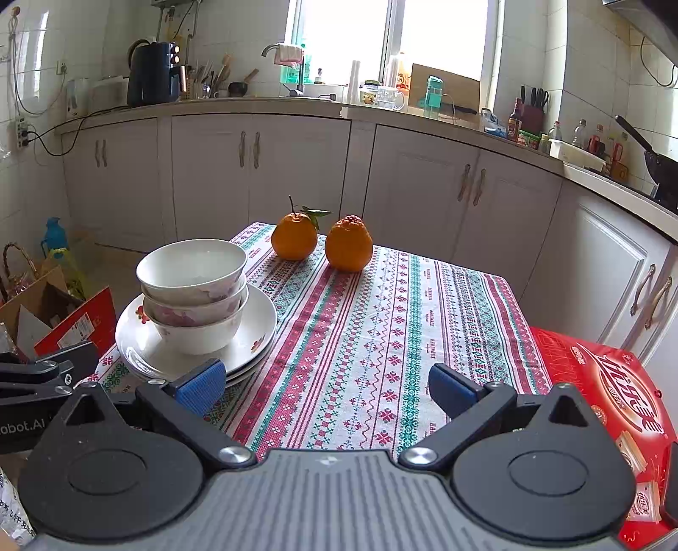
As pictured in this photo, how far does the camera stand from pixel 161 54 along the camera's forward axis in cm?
92.9

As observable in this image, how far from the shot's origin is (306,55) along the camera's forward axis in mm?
1276

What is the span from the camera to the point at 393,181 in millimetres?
1074

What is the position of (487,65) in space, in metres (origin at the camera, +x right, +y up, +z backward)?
(0.827, 1.172, -1.176)

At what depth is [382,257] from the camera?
59.8 cm

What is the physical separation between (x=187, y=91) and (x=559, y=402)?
5.164 ft

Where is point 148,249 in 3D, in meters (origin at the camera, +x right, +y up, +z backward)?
(-0.915, 0.214, -1.410)

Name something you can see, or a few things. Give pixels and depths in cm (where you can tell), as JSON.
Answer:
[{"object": "tablecloth", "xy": [381, 330], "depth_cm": 41.6}, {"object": "red box", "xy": [606, 402]}]

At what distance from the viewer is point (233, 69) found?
130.8 centimetres

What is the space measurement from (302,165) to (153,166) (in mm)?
696

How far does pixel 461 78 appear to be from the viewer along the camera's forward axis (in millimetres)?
1180

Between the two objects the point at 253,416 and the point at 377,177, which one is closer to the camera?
the point at 253,416

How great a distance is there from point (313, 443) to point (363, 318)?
0.208 meters

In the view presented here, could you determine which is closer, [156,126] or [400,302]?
[400,302]

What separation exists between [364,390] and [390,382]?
0.112ft

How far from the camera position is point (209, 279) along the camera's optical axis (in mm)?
316

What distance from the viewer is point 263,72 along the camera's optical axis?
1314mm
